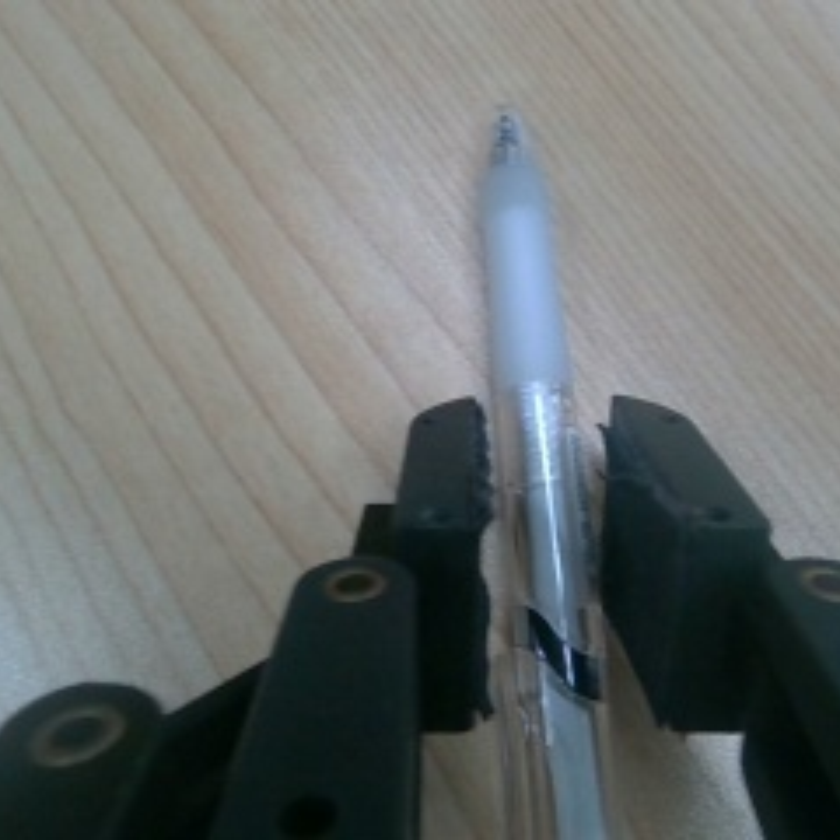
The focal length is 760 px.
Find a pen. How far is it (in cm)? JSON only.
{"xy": [554, 705], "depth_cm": 8.2}
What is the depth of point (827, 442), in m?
0.115
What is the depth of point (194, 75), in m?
0.143
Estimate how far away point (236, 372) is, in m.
0.122
